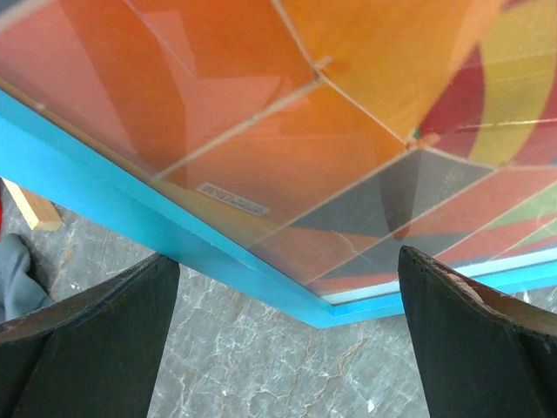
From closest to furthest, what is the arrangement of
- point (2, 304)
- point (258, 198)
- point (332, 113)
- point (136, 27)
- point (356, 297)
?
point (136, 27), point (332, 113), point (258, 198), point (356, 297), point (2, 304)

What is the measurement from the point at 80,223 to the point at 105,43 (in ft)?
1.058

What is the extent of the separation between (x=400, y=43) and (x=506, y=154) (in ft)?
0.182

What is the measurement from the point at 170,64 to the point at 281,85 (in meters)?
0.024

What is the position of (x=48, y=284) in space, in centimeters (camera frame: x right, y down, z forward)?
(-22.2, 7.3, 36.9)

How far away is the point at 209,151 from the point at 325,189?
0.039 meters

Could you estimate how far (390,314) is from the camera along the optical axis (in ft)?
0.703

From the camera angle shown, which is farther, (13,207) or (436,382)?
(13,207)

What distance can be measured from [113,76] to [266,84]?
33 mm

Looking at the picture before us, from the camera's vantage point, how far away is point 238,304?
27.5 cm

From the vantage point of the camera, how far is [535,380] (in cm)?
6.4

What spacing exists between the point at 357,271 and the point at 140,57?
0.133 metres

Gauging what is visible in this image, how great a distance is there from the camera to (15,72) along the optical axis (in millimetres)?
80

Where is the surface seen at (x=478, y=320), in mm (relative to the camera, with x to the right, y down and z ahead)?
(46, 26, 85)

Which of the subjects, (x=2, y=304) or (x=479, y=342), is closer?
(x=479, y=342)

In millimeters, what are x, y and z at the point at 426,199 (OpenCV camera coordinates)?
(51, -3, 128)

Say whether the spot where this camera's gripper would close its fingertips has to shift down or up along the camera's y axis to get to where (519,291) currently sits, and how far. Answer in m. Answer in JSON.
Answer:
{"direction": "down", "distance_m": 0.022}

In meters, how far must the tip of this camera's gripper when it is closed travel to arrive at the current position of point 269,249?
0.008

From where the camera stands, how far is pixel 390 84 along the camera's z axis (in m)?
0.086

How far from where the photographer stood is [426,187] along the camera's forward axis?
12.2cm

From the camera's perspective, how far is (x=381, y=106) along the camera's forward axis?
0.302 feet

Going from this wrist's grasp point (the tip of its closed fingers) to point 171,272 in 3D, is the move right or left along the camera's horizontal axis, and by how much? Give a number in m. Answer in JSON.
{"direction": "left", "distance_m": 0.043}

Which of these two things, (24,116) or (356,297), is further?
(356,297)

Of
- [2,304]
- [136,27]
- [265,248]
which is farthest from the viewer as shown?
[2,304]

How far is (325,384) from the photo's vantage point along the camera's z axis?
24.1 cm

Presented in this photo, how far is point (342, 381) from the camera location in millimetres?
236

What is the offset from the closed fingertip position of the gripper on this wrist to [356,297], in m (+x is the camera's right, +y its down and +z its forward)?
(0.039, 0.030, 0.058)
